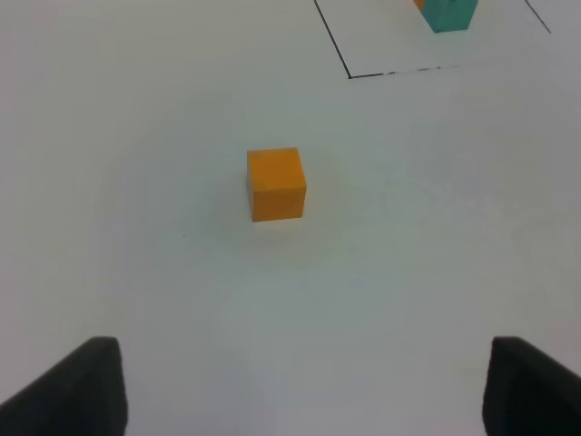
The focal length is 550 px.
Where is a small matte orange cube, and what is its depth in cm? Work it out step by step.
Pixel: (277, 185)
Opposite edges: (273, 149), (280, 219)
Size in the image = sqrt((280 - 273)^2 + (219 - 149)^2) = 70 px
Actual size: about 5.1 cm
Distance = focal length * actual size / size in the image = 550 * 5.1 / 70 = 40.1 cm
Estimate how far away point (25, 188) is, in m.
0.408
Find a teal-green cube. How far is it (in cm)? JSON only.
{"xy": [447, 15], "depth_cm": 56.4}
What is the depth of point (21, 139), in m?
0.440
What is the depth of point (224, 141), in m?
0.459
